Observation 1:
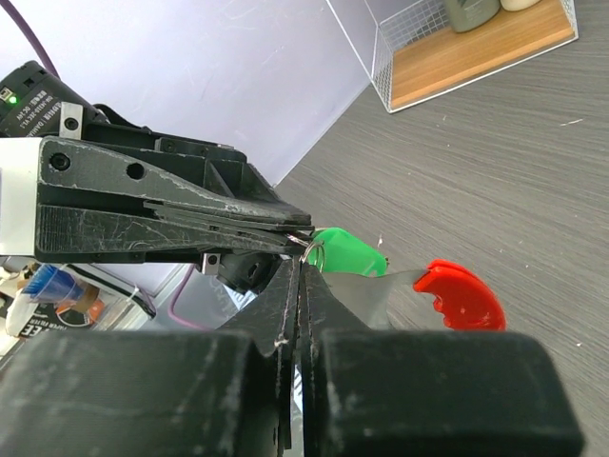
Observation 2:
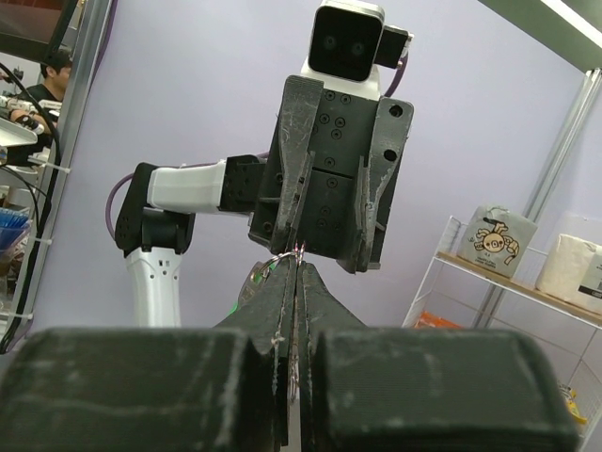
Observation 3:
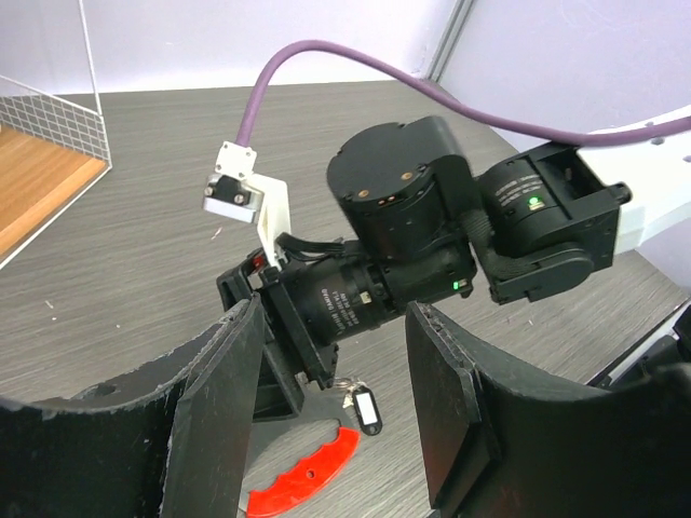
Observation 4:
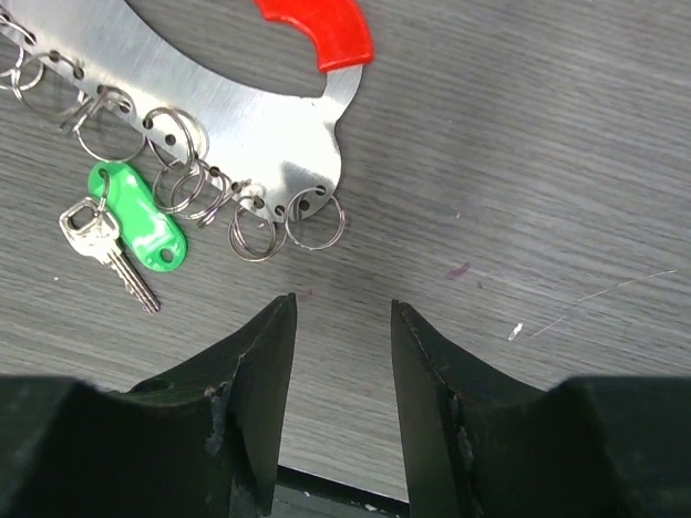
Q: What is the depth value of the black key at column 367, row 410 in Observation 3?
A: ~41.1 cm.
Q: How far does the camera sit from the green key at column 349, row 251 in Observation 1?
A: ~16.6 cm.
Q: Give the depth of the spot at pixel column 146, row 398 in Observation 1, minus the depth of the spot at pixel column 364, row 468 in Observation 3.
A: -34.6 cm.
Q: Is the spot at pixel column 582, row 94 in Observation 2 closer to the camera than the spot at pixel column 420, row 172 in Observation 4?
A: No.
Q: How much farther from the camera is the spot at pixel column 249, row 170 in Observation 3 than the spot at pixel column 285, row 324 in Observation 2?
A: 17.3 cm.
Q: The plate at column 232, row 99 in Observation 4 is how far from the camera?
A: ~15.8 cm.
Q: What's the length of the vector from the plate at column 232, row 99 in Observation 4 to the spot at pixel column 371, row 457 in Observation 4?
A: ~16.0 cm.
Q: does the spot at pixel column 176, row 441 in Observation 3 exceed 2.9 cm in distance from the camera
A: Yes.
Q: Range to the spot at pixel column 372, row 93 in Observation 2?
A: ~25.4 cm.
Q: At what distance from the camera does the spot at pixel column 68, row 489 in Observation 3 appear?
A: ~4.8 cm.
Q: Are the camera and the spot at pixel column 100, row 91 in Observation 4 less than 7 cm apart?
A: No.
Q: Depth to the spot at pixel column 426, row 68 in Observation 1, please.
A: ~69.6 cm.
